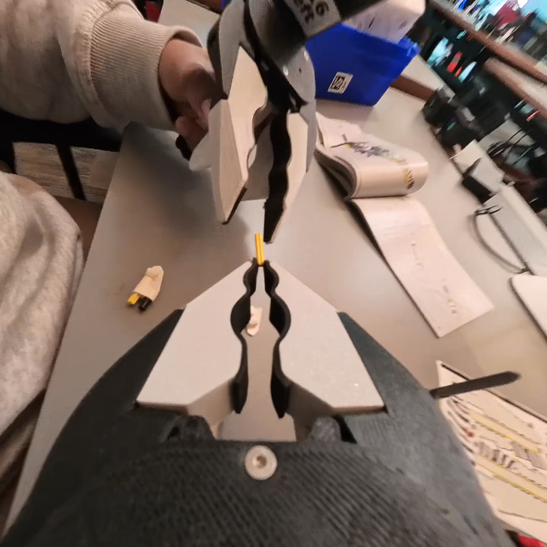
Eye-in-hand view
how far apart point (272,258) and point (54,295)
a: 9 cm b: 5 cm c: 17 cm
c
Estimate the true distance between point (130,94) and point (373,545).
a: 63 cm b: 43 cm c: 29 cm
c
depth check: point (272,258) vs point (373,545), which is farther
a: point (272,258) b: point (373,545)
a
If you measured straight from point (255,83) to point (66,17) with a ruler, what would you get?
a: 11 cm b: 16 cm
b
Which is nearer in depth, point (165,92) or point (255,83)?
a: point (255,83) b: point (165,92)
a
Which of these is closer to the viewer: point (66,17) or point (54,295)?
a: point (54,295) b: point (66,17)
a
